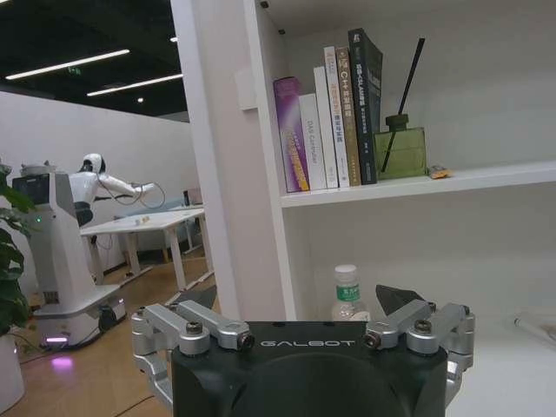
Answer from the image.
Question: I'd like to know how much farther the spot at <111, 145> is than the spot at <515, 148> from where the camera is. A rough figure will do. Answer in a sentence.
Answer: The gap is 4.0 metres.

Question: Where along the depth axis is the spot at <460, 215>, counting from the camera? A rough figure will do. Tell me briefly.
Answer: Looks like 0.7 metres.

Question: Distance of the spot at <89, 297> from the lens? A rough figure will do. Tell me briefly.
Answer: 2.6 metres, roughly.

Question: What is the distance between the camera and the spot at <120, 152>? A rough figure will do. Tell me briefly.
Answer: Approximately 4.8 metres.

Question: Depth of the spot at <147, 288> from the viewer? A rough figure will do. Tell me briefly.
Answer: Roughly 3.7 metres from the viewpoint.

